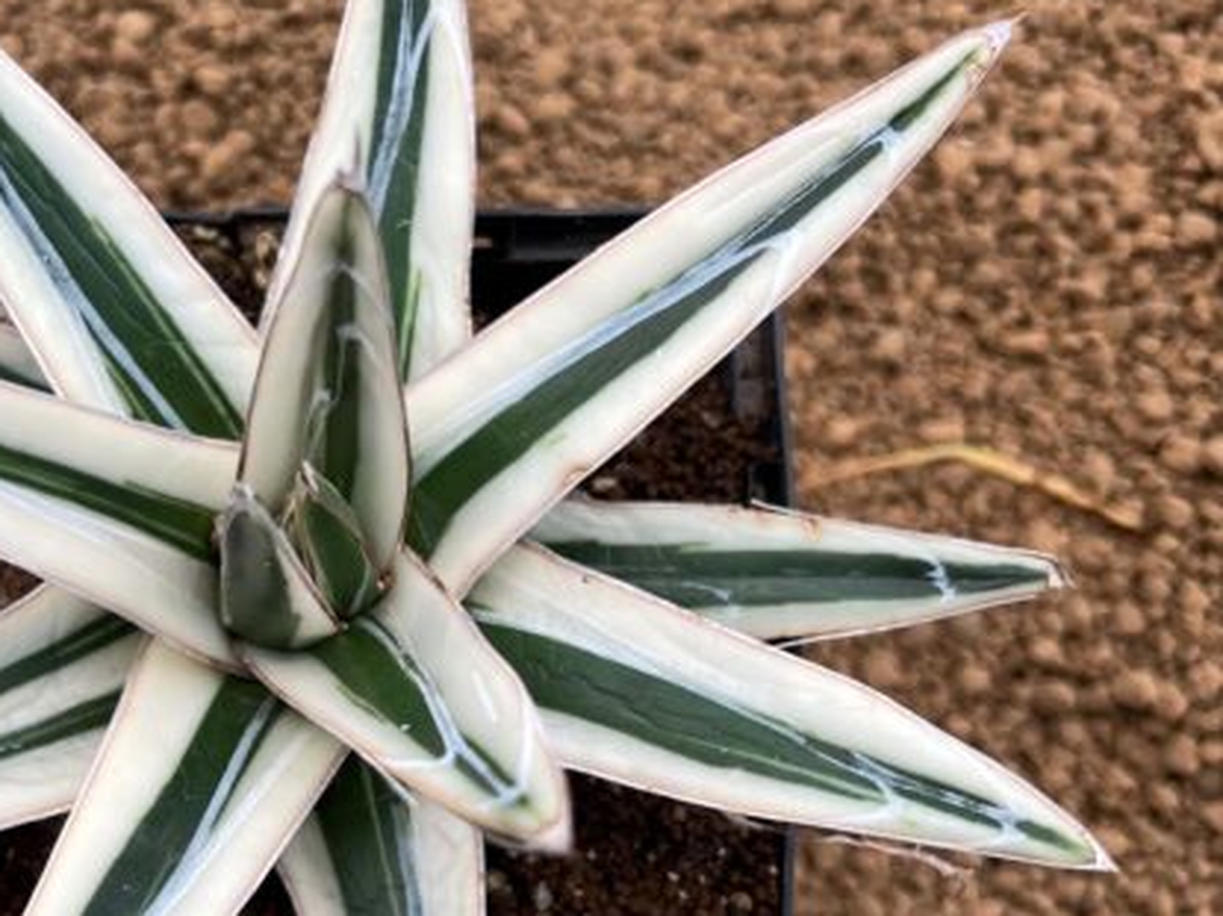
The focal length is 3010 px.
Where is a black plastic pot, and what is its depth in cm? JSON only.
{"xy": [493, 293], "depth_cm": 36.1}
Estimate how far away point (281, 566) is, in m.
0.258
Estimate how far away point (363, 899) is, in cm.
28.9
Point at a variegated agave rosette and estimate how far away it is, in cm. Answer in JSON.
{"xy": [302, 564], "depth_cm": 26.3}
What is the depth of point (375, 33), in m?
0.282
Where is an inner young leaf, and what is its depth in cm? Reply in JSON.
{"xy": [331, 402], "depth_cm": 25.3}
